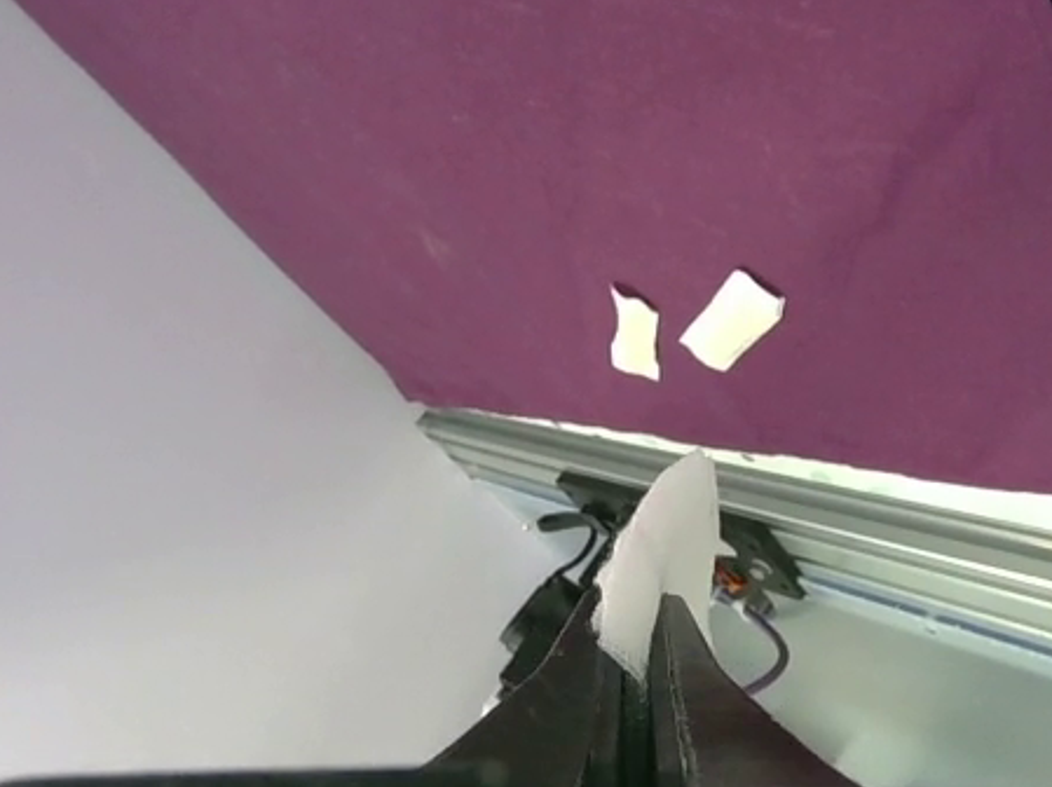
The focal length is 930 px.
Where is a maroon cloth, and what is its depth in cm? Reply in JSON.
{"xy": [476, 125], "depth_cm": 34.4}
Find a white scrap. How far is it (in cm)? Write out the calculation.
Pixel: (741, 308)
Edges: (712, 301), (754, 342)
Apparent size = √((754 − 712)² + (342 − 301)²) = 59 px
True size ≈ 2.2 cm
Distance from the camera = focal length × true size ÷ apparent size = 930 × 2.2 ÷ 59 = 34.7 cm
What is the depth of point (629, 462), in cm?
57.6
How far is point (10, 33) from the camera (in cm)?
56.6
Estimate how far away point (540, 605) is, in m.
0.55
